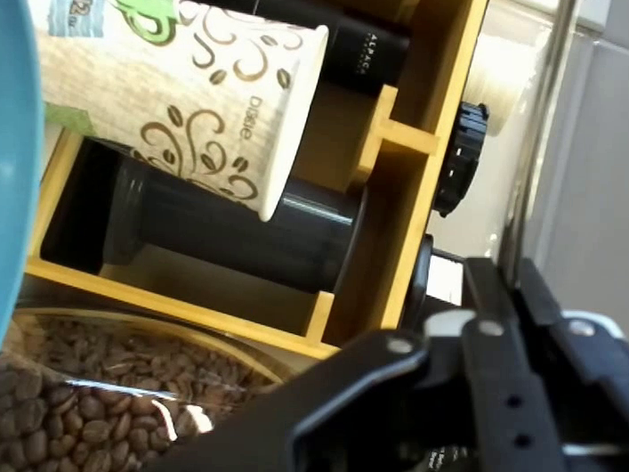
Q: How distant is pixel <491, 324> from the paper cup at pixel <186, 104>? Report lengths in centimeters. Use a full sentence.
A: A straight line from the paper cup at pixel <186, 104> to pixel <491, 324> would be 16.6 centimeters long.
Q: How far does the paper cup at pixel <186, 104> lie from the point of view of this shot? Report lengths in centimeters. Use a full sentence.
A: The camera is separated from the paper cup at pixel <186, 104> by 25.3 centimeters.
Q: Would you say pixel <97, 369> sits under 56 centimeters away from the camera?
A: Yes.
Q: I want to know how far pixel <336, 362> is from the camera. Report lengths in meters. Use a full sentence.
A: Pixel <336, 362> lies at roughly 0.115 meters from the camera.
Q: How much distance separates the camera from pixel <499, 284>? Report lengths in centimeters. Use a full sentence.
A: Pixel <499, 284> sits 14.7 centimeters from the camera.
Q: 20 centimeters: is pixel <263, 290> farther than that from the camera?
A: Yes.
